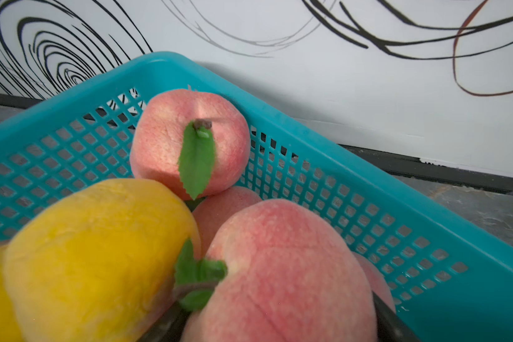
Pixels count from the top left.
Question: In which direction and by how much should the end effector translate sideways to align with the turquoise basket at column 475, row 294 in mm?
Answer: right: 115mm

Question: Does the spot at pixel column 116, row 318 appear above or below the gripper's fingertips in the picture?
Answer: below

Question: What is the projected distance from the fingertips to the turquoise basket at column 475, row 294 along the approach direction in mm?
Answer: about 14mm

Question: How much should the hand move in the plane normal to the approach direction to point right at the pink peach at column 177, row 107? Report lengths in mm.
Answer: left: 67mm, then up: 55mm

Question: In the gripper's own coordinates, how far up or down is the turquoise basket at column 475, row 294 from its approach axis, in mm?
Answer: down: 33mm

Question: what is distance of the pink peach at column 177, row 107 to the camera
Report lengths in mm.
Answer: about 136mm

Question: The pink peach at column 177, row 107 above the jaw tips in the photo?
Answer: yes

